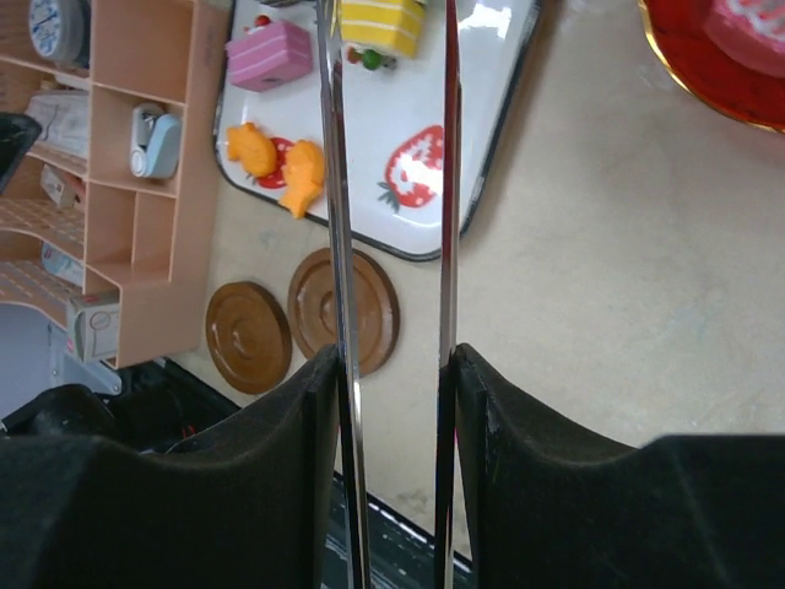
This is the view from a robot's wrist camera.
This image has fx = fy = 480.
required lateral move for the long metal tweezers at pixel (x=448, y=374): Right
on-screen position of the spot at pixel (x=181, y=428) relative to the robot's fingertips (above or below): Below
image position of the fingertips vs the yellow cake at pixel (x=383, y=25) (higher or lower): Lower
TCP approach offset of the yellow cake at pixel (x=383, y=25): 10 inches
